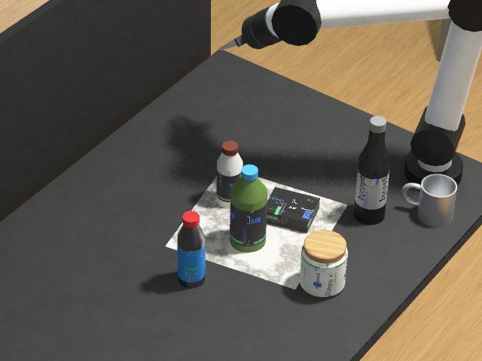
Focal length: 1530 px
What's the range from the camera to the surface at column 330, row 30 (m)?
4.82 m
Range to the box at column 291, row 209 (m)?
2.92 m
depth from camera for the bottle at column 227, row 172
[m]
2.90 m
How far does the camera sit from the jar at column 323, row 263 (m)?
2.73 m
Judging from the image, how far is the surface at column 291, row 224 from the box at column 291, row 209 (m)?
0.03 m
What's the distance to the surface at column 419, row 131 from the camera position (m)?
2.93 m
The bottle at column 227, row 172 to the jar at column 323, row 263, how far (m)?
0.30 m
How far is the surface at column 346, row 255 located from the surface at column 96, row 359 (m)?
0.48 m
